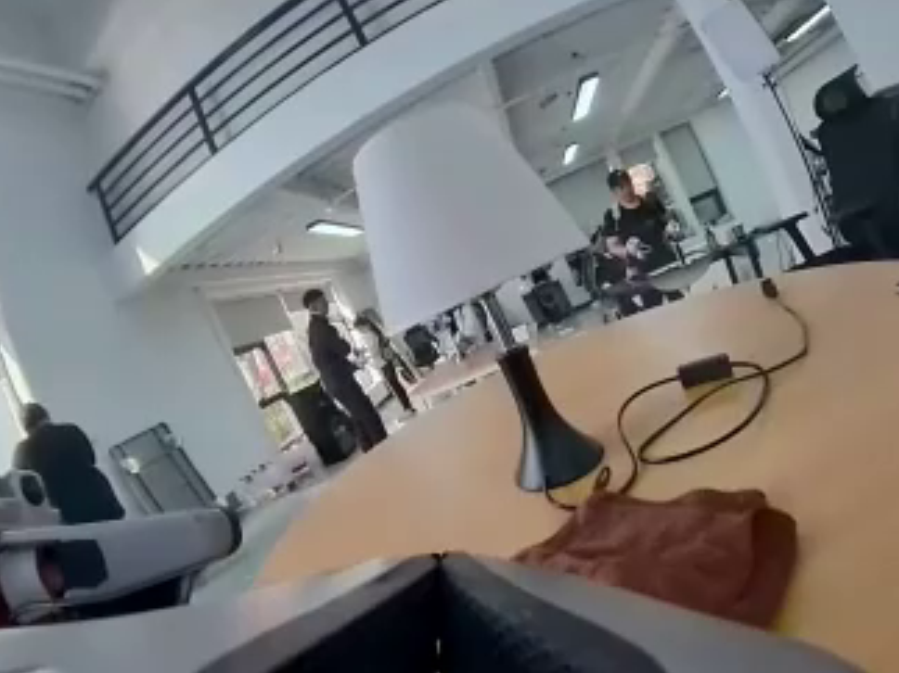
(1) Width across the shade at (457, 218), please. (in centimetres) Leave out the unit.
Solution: 14.8
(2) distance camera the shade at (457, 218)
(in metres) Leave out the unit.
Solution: 0.312
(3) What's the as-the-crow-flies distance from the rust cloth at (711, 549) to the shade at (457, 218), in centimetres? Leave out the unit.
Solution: 27.6
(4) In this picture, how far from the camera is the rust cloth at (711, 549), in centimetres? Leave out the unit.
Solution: 19.4
